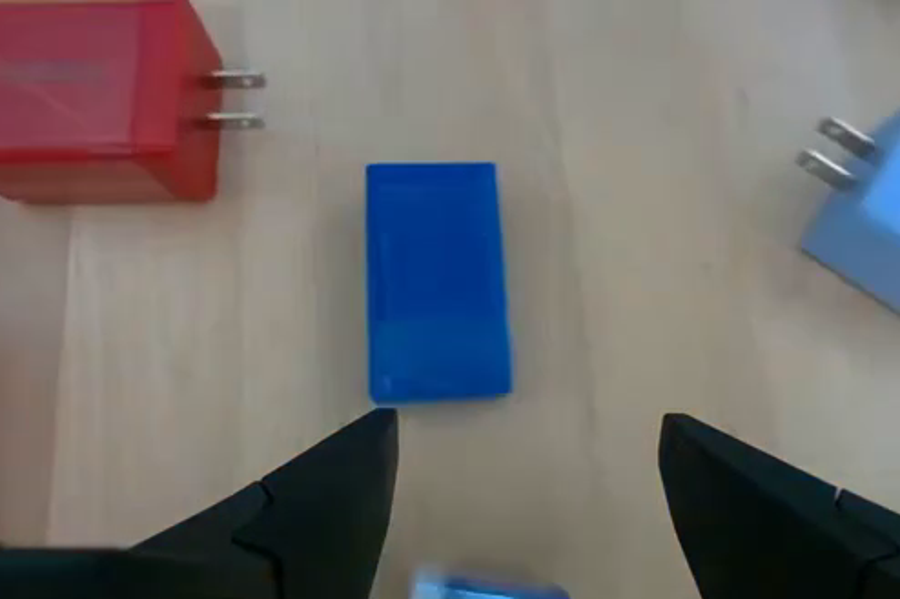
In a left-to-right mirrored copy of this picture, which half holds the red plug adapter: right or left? Right.
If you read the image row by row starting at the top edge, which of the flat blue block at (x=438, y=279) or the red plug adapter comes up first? The red plug adapter.
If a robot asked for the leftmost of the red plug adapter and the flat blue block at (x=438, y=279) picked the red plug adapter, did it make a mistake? No.
